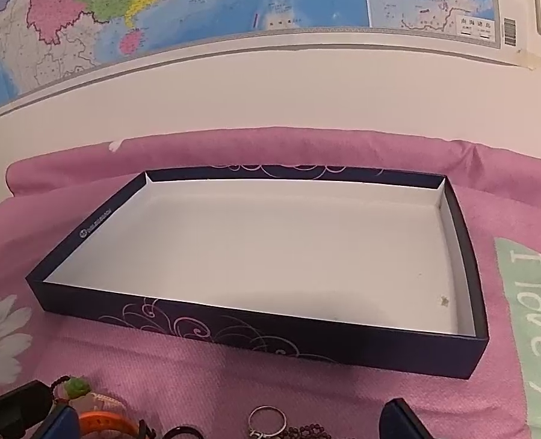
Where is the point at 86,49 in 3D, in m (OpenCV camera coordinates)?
(-0.234, -0.248, 0.422)

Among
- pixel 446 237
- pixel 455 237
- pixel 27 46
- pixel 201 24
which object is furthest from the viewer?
pixel 27 46

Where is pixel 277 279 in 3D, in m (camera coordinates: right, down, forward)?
(0.004, 0.039, 0.242)

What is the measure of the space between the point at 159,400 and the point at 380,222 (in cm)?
21.3

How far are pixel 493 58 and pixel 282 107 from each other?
238mm

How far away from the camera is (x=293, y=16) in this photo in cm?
34.7

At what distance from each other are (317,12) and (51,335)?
0.377 meters

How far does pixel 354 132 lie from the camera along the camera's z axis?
1.257 feet

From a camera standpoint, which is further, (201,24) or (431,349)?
(201,24)

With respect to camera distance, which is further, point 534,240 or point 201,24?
point 201,24

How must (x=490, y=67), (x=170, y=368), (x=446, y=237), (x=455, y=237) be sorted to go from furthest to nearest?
(x=490, y=67), (x=446, y=237), (x=455, y=237), (x=170, y=368)

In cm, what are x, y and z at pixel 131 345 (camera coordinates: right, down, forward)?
(-8.4, 7.5, 20.2)

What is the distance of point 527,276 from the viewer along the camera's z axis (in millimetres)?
217

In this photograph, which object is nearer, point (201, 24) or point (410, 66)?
point (410, 66)

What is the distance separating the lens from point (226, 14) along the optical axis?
0.363 m

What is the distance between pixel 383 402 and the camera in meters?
0.155

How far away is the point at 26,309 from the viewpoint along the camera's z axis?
0.241 metres

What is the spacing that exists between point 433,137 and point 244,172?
20.4 centimetres

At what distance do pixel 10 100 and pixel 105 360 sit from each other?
0.550 m

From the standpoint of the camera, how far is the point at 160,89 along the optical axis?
43.1 centimetres

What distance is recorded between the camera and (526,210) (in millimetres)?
284

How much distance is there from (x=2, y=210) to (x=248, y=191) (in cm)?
39.4

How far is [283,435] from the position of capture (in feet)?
0.476
